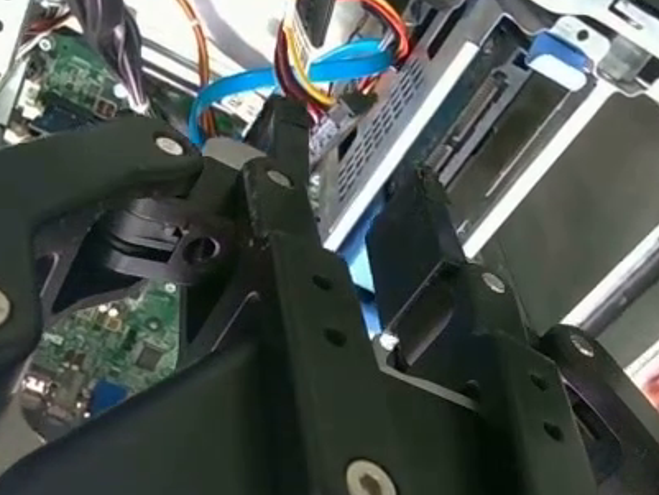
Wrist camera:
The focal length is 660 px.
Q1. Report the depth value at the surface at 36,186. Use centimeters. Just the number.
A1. 8.3

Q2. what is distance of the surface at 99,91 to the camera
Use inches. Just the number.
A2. 13.1

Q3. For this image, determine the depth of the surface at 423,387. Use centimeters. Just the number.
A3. 9.3

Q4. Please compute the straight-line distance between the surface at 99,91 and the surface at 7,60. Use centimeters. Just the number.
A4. 16.1

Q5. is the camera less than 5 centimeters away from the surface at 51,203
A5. No

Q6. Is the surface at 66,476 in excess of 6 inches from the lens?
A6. No

